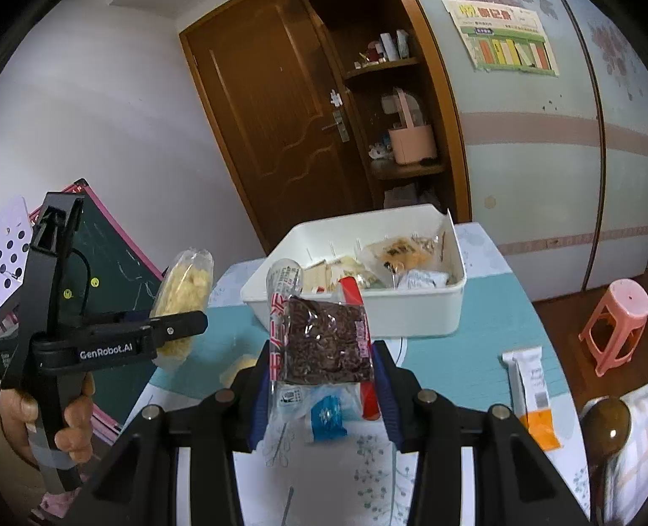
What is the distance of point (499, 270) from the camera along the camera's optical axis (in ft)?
1.18

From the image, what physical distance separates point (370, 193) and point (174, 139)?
3.966 ft

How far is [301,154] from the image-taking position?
1482 mm

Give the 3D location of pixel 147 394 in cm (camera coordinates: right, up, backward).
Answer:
(-33.5, -24.1, -35.3)

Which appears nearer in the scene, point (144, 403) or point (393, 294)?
point (393, 294)

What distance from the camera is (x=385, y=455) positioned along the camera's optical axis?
0.639ft

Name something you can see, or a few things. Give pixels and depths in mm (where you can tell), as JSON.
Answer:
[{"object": "small blue wrapper", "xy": [326, 415], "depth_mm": 236}, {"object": "pink stool", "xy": [617, 322]}, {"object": "white-and-orange bar packet", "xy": [532, 394]}, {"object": "white bin", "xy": [425, 310], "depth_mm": 275}]

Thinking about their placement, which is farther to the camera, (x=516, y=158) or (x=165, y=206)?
(x=165, y=206)

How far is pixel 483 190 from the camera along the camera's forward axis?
0.79 meters

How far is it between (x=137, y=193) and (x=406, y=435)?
4.186 ft

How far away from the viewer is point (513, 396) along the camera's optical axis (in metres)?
0.19

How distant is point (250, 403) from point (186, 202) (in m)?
1.41

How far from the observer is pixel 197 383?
0.35 metres

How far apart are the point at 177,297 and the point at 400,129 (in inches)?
38.87

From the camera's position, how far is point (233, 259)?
1561 millimetres

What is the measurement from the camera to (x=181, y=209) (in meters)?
1.19

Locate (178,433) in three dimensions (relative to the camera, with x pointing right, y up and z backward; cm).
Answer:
(-4.5, -5.1, -5.6)
